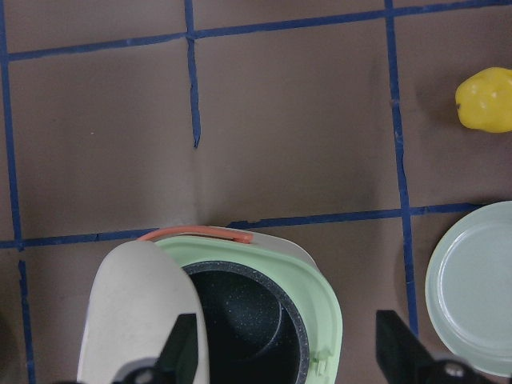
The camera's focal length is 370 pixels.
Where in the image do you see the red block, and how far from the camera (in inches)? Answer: I can't spot any red block.
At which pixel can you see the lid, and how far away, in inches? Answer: (140, 313), 9.6 inches
